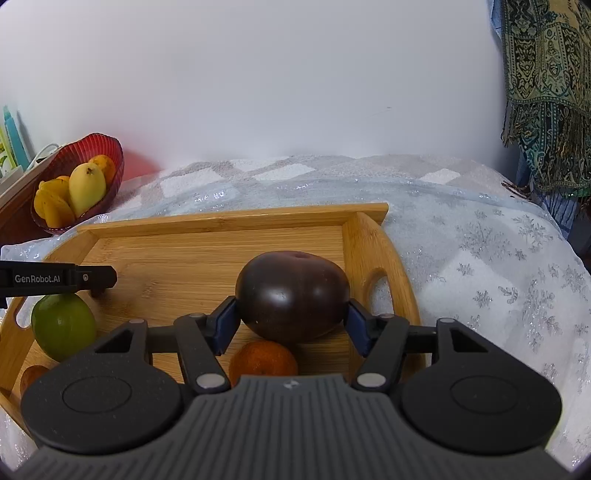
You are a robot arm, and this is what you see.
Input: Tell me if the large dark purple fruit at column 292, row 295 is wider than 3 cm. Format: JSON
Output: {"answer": true}
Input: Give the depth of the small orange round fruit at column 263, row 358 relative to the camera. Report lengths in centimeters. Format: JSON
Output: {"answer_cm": 13}
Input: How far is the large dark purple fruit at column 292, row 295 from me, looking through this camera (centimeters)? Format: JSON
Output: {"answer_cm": 12}
